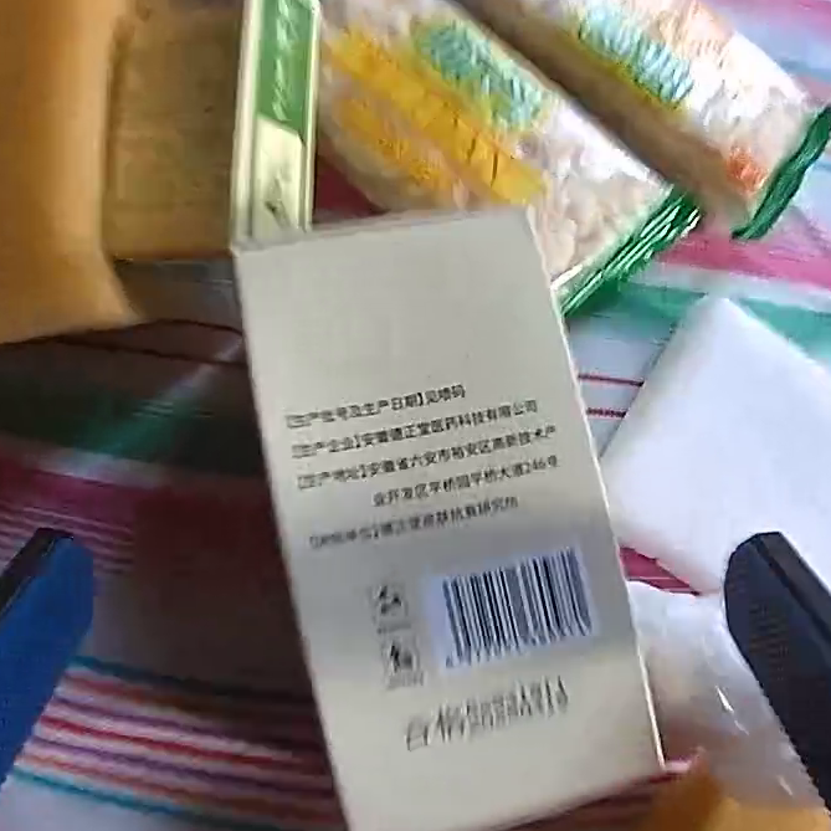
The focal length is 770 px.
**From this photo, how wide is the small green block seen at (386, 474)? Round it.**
I can't find the small green block in this picture.

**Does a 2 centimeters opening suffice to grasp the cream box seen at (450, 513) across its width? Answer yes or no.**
no

